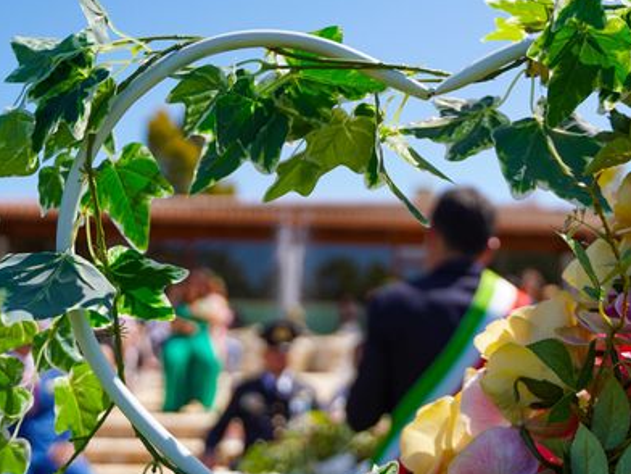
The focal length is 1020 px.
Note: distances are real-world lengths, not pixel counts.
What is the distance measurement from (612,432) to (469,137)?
319 mm

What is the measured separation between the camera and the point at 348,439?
408cm

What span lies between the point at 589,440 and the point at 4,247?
20506 mm

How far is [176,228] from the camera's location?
904 inches

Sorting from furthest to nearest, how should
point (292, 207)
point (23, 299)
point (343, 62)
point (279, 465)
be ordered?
point (292, 207) > point (279, 465) > point (343, 62) > point (23, 299)

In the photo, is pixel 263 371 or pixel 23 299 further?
pixel 263 371

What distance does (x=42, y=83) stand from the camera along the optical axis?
91 centimetres

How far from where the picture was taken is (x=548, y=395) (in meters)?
0.95

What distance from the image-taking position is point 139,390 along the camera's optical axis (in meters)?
12.5

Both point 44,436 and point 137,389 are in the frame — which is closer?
point 44,436

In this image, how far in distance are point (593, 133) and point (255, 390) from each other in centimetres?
589

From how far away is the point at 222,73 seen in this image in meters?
0.98

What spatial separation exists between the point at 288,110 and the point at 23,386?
40 centimetres

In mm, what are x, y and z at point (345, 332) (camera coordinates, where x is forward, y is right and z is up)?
(19128, 563, -1807)

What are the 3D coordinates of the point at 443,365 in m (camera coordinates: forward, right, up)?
(2.98, 0.38, -0.38)

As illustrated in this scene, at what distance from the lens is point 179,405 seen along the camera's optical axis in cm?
1045

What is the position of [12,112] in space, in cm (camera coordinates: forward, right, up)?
(98, -29, 12)

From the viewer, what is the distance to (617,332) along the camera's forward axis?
3.08 ft

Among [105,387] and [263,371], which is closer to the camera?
[105,387]

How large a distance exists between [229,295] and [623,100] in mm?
23851

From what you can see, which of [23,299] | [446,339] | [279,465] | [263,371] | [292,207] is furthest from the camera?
[292,207]

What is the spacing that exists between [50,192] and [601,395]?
60 centimetres

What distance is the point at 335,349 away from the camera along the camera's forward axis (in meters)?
17.1
